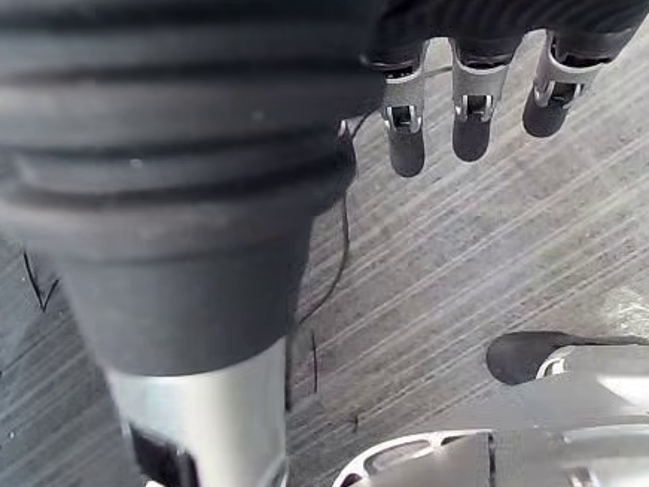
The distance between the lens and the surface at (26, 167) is 53 mm.
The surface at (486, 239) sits 637 mm from the camera.
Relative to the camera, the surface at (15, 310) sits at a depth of 1119 mm.
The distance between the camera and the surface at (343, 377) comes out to 712 mm.
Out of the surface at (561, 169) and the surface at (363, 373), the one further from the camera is the surface at (363, 373).
